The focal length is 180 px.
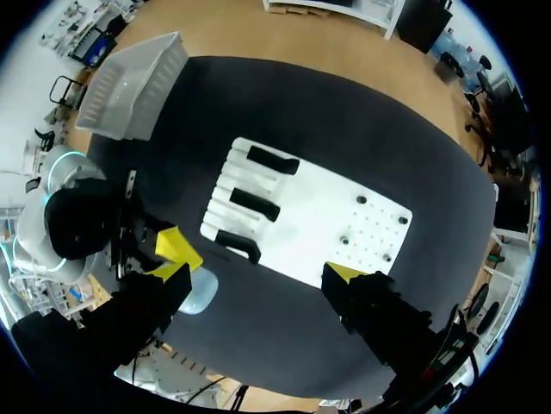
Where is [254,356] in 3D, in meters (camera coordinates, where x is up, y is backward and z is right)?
(-0.306, -0.263, -0.019)

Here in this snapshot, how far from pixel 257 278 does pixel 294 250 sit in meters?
0.07

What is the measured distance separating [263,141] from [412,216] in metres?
0.26

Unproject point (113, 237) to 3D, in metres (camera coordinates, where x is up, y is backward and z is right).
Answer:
(-0.036, -0.133, -0.150)

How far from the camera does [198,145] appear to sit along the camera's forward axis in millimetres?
272

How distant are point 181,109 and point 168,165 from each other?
4.21 inches

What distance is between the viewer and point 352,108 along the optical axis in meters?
0.23

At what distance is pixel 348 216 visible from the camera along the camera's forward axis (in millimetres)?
230

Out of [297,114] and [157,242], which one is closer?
[157,242]

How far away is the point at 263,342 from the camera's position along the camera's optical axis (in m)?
0.26

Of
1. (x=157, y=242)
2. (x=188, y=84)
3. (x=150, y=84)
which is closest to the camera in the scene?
(x=157, y=242)

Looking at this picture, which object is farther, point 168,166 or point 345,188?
point 168,166

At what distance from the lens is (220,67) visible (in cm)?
26.6

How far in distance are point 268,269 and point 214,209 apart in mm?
118

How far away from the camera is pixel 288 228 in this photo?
9.59 inches

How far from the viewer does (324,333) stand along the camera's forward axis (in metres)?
0.24

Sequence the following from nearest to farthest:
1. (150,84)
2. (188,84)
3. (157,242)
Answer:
1. (157,242)
2. (150,84)
3. (188,84)

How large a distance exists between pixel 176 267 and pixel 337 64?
15.31 inches

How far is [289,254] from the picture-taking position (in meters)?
0.24

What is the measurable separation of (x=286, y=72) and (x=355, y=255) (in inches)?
12.11

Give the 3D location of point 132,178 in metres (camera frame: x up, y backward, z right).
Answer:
(0.022, -0.141, -0.126)

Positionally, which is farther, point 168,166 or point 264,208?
point 168,166

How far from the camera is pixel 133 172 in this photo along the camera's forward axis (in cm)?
13.8
